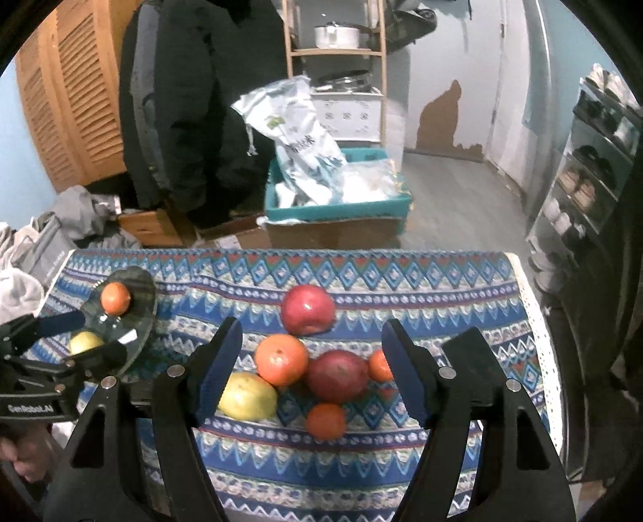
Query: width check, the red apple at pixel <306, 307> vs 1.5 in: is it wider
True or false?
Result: true
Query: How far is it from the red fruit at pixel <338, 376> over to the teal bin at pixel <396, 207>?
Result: 43.3 cm
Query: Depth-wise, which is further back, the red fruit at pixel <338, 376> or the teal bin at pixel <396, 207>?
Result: the teal bin
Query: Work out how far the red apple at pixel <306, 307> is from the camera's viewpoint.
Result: 29.5 cm
